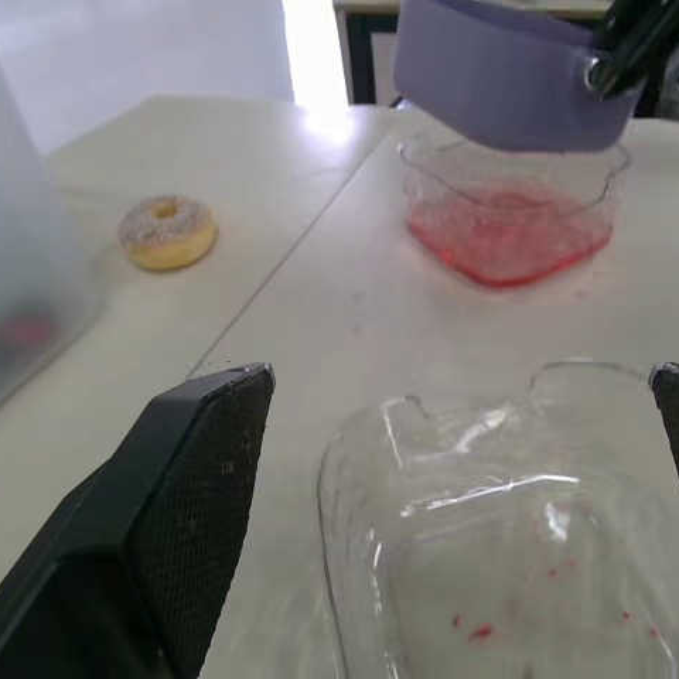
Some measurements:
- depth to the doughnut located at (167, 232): 0.44 m
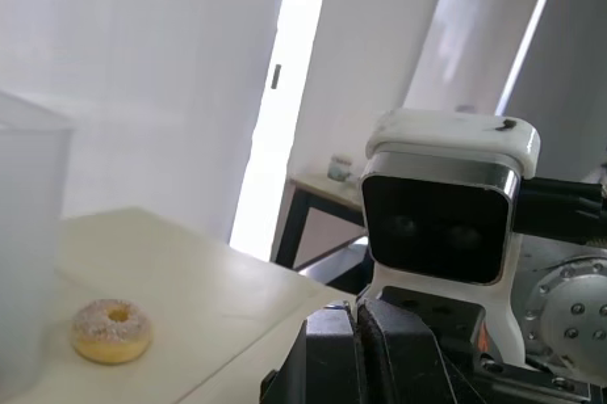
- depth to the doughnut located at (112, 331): 0.48 m
